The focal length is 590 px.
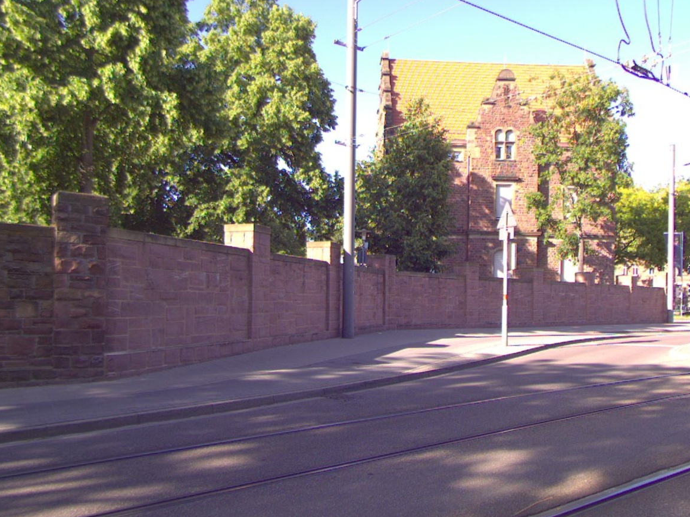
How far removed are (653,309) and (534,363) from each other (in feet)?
90.8

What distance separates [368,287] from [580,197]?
23069 mm

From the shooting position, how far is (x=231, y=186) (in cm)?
3275

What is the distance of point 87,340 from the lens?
8.97 m

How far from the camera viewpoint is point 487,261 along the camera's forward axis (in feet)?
142

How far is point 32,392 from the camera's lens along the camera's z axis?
25.8 feet

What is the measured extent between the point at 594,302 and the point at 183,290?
2610 centimetres

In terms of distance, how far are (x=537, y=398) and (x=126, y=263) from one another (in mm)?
6769

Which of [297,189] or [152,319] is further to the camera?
[297,189]

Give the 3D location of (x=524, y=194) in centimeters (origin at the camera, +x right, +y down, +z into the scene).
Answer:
(1208, -409, 3945)

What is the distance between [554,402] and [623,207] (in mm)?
64002

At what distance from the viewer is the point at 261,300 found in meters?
13.3

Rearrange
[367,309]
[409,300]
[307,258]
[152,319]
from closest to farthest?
[152,319] < [307,258] < [367,309] < [409,300]

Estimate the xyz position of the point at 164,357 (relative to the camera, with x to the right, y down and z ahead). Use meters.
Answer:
(-3.18, 1.68, 10.30)

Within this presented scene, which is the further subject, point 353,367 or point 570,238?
point 570,238

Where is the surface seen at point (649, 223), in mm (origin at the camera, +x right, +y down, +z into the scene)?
(30782, -3343, 58934)

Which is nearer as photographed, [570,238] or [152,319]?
[152,319]

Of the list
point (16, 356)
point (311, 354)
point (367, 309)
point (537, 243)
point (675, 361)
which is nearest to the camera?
point (16, 356)

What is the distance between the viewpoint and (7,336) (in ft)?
27.8

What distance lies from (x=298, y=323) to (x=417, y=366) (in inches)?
189

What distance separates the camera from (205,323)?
11.6 m

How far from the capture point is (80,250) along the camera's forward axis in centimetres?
897

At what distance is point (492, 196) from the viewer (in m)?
43.8
